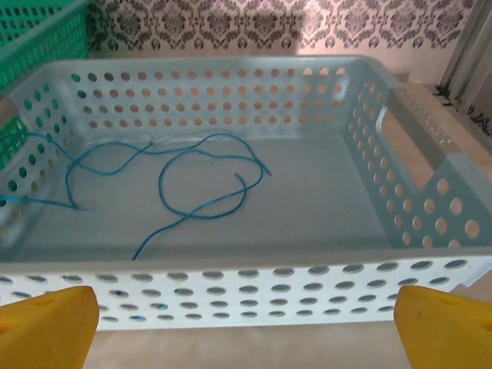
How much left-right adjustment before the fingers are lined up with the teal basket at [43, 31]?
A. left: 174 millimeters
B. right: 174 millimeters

A. left: 174 millimeters

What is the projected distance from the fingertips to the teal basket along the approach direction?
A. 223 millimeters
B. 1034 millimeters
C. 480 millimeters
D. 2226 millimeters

A. 223 millimeters

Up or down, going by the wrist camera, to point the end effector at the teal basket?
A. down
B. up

B. up

